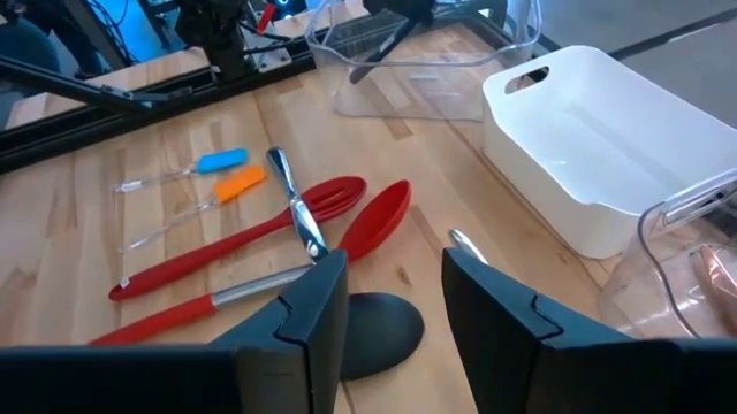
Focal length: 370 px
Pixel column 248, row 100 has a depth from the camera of 539 mm.
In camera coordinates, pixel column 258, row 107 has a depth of 525 mm.
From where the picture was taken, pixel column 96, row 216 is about 433 mm away.
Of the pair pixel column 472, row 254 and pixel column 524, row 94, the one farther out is pixel column 524, row 94.
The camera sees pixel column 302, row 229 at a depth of 356 mm.
